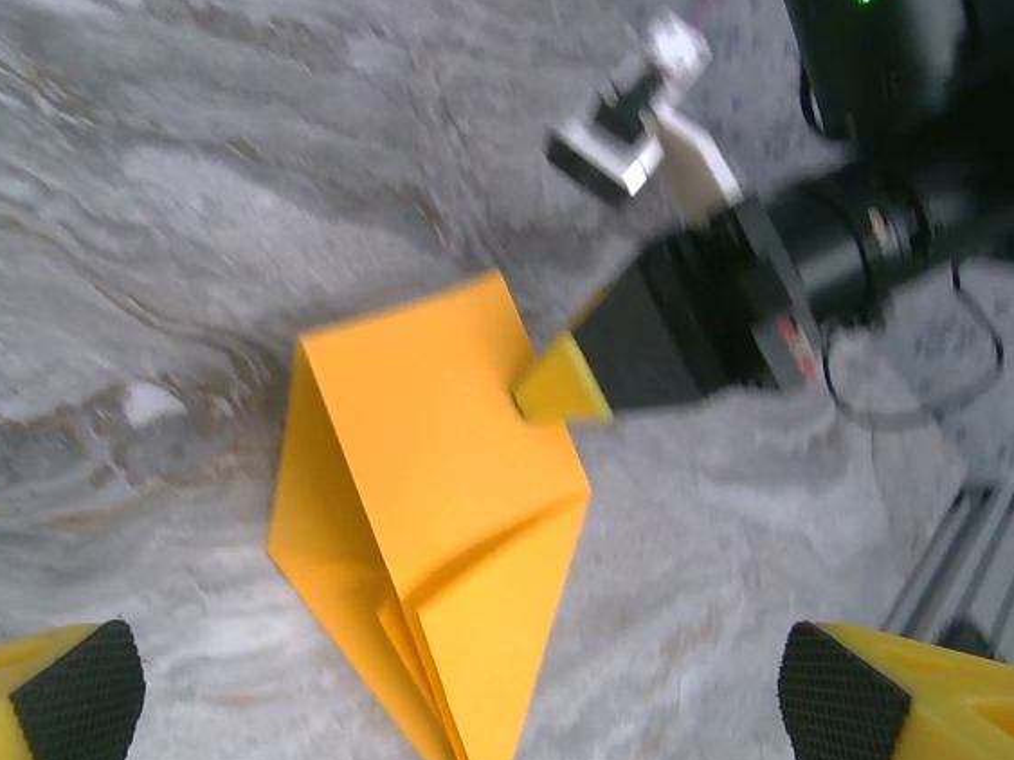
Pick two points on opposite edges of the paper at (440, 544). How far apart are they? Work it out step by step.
Real size ≈ 16.3 cm
Endpoints: (347, 322), (520, 734)
Size in the image = √((520 - 347)² + (734 - 322)²) = 447 px
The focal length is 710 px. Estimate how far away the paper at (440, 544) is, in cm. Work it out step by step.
Distance = focal length · real size / size in the image = 710 · 16.3 / 447 = 25.9 cm
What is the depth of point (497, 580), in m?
0.254
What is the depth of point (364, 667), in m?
0.261
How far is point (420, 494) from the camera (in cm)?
25.2
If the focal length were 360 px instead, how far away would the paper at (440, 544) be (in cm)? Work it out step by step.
Distance = focal length · real size / size in the image = 360 · 16.3 / 447 = 13.1 cm
